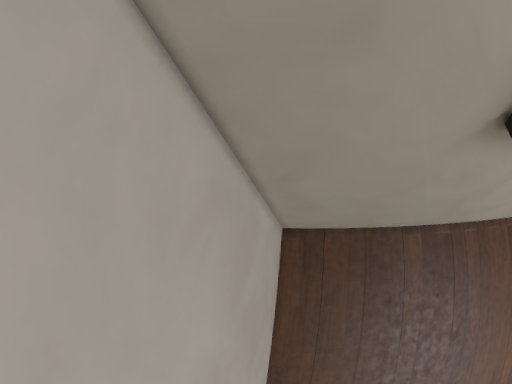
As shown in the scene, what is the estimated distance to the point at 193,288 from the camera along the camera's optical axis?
1.317ft

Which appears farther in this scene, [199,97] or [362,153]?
[362,153]

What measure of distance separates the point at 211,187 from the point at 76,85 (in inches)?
14.30

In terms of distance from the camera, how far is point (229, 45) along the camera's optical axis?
0.31 meters

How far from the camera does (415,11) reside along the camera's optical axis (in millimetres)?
178

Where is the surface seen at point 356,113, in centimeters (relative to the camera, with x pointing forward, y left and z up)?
(41.6, -21.9, 17.1)

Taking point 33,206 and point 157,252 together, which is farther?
point 157,252

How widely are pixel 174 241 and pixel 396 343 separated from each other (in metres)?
1.36

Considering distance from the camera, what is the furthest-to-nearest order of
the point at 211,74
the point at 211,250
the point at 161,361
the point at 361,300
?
the point at 361,300
the point at 211,250
the point at 211,74
the point at 161,361

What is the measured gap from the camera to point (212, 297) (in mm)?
474

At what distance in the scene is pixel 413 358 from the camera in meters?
0.77

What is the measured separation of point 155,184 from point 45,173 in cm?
18.1

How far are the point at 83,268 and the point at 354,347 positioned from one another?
135.0cm

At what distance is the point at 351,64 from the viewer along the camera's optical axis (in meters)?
0.31

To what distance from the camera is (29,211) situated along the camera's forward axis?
0.408 ft

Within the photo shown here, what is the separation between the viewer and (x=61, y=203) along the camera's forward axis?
163 millimetres

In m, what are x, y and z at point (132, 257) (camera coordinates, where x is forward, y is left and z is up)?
(0.260, 0.173, -0.092)

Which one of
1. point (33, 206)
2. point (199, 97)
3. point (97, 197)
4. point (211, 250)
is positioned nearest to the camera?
point (33, 206)

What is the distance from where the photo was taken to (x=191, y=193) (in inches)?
16.37

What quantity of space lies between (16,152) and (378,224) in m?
1.42

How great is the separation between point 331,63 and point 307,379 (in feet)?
4.85

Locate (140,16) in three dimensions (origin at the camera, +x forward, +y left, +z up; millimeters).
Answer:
(235, 188, 286)

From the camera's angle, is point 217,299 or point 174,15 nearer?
point 174,15
